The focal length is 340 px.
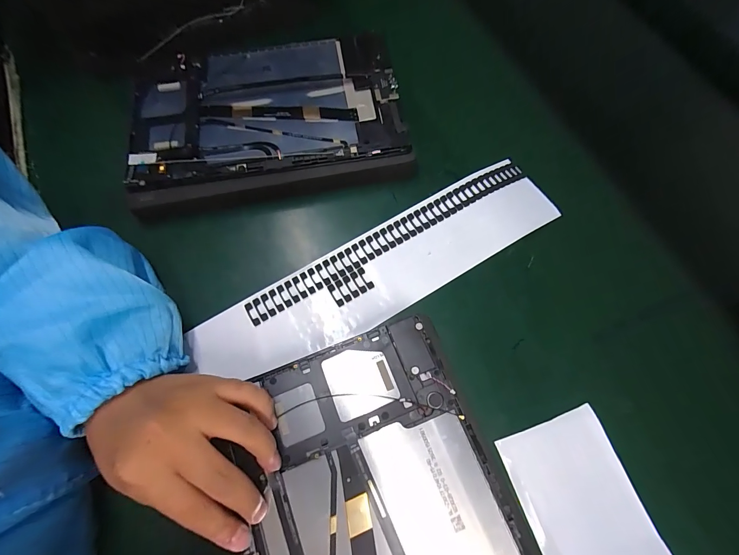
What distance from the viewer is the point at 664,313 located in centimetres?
27.7

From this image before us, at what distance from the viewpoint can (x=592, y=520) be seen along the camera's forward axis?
0.217 metres

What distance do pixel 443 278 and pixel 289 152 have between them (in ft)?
0.560

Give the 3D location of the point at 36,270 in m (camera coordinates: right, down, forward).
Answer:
(-0.189, -0.004, 0.195)

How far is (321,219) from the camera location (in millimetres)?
313

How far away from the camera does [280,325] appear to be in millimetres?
269

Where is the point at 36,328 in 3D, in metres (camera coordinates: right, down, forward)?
(-0.180, 0.028, 0.186)

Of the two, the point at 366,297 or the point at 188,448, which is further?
the point at 366,297

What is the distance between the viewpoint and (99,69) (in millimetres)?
371

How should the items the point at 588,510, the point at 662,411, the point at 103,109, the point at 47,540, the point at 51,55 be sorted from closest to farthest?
the point at 47,540 < the point at 588,510 < the point at 662,411 < the point at 51,55 < the point at 103,109

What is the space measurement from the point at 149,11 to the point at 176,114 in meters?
0.112

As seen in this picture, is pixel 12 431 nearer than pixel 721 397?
Yes

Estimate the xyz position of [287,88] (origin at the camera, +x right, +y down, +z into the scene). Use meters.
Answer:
(-0.076, -0.176, 0.319)

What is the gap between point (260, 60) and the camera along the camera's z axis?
338mm

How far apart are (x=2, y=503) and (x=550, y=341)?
1.073 ft

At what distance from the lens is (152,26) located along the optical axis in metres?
0.336

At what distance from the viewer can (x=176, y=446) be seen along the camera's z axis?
0.585 feet

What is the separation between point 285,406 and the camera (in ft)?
0.735

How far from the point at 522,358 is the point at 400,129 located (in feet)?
0.699

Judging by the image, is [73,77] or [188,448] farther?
[73,77]

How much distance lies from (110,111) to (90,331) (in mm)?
356

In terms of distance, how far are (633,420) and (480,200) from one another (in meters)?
0.202

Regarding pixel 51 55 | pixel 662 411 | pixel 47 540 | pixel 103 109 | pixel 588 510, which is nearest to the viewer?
pixel 47 540
